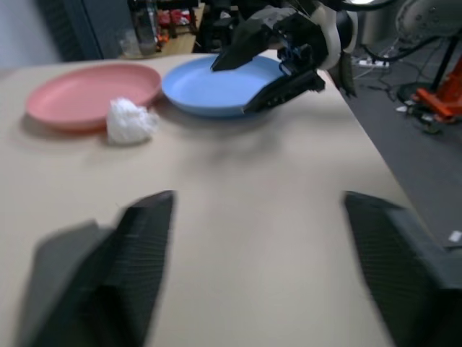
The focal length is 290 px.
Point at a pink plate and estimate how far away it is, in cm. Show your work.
Location: (71, 103)
Opposite edges: (27, 111), (160, 85)
Apparent span = √((160 - 27)² + (111 - 85)²) = 136 px
Physical span ≈ 18.7 cm
Distance from the camera = focal length × physical span / apparent span = 290 × 18.7 / 136 = 39.9 cm
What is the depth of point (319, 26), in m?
0.285
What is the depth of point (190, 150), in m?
0.343
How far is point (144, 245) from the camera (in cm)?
7.1
